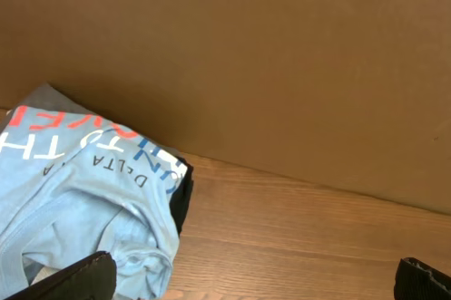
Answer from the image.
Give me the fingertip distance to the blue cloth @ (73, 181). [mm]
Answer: 292 millimetres
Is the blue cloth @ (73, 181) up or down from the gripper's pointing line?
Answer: down
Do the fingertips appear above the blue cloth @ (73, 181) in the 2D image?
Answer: no
